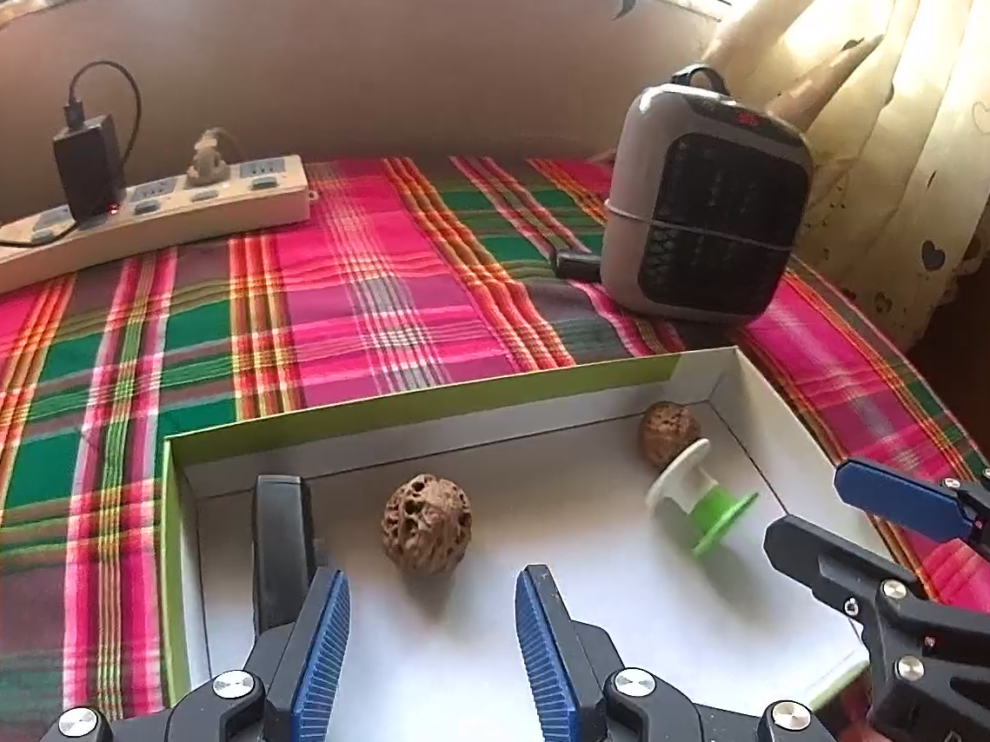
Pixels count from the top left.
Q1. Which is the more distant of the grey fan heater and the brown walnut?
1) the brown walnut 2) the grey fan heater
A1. 2

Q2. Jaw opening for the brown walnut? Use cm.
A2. 2.8 cm

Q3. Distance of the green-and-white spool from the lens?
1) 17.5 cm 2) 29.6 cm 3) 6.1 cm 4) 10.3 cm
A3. 1

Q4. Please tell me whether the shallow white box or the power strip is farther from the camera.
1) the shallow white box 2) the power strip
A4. 2

